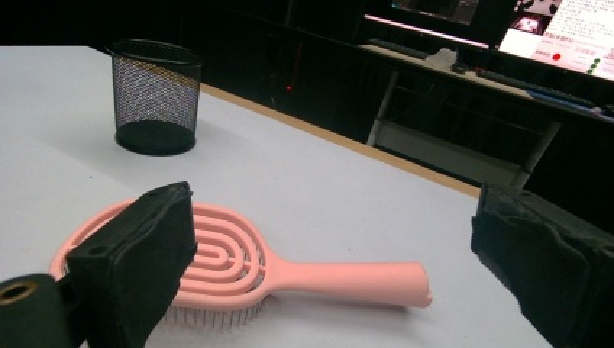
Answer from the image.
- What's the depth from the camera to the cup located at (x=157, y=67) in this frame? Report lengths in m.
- Close to 0.285 m.
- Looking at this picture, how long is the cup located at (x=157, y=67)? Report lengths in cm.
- I make the cup located at (x=157, y=67) about 12.5 cm.
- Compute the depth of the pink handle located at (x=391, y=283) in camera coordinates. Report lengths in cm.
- 20.0 cm or so.
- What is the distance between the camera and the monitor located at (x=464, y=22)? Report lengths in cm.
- Looks like 142.0 cm.
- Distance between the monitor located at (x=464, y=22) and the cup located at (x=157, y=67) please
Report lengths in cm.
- That's roughly 153.8 cm.
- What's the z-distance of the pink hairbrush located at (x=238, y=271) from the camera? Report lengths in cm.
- The camera is 18.3 cm from the pink hairbrush located at (x=238, y=271).
